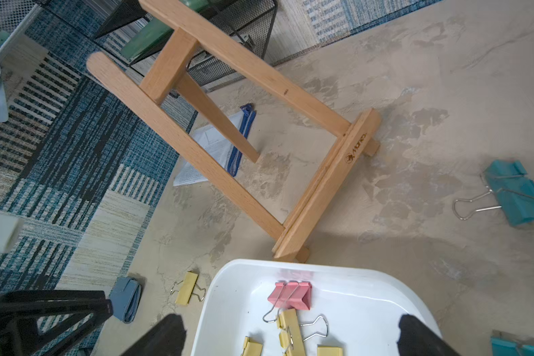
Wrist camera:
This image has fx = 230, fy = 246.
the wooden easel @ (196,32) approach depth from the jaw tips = 17.9 centimeters
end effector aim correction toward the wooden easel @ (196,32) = Left by 8.5 centimeters; up by 12.2 centimeters
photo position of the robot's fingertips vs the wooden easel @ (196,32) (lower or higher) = Lower
